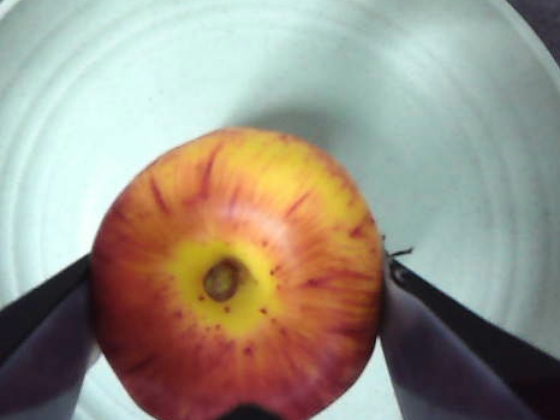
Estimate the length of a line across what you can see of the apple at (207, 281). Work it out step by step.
Real span ≈ 6.0 cm
Edges: (92, 292), (381, 266)
Span in the image = √((381 − 92)² + (292 − 266)²) = 290 px
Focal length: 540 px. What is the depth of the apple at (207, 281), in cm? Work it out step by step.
Distance from the camera = focal length × real span / span in the image = 540 × 6.0 / 290 = 11.2 cm
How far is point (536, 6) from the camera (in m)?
0.171
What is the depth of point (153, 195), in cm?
11.1
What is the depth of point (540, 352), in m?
0.089
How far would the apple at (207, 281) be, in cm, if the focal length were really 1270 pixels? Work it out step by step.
Distance from the camera = focal length × real span / span in the image = 1270 × 6.0 / 290 = 26.3 cm
